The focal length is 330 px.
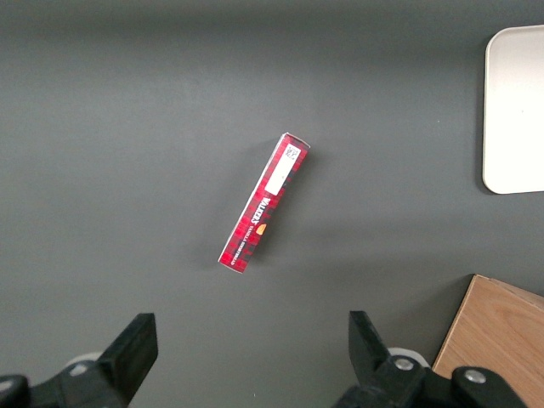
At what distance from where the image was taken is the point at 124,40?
0.514 meters

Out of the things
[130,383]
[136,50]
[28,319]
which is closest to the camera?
[130,383]

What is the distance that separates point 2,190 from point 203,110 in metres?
0.313

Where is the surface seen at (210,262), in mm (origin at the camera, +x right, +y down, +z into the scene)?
(-111, 94, 574)

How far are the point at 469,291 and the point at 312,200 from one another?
1.050ft

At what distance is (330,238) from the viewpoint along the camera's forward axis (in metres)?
0.571

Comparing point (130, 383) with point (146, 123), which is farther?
point (146, 123)

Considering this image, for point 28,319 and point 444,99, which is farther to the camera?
point 28,319

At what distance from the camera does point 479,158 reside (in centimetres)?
55.6

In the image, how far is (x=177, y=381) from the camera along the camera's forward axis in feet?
1.998

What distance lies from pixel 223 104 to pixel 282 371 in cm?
48.6

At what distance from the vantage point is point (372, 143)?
21.54 inches

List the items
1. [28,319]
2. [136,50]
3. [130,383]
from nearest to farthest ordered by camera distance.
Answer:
[130,383]
[136,50]
[28,319]

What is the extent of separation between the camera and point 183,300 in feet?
1.913

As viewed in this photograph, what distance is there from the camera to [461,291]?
588mm

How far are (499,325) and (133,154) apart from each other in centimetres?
63.8

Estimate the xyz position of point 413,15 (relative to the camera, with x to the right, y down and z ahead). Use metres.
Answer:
(0.220, -0.305, 0.517)

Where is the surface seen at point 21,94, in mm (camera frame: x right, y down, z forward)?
(-404, -182, 525)

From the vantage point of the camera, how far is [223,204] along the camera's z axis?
559 millimetres

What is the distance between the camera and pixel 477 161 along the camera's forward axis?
55.7 centimetres

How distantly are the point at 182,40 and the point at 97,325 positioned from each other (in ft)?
1.679

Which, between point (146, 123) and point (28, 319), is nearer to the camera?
point (146, 123)

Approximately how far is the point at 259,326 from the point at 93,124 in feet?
1.461
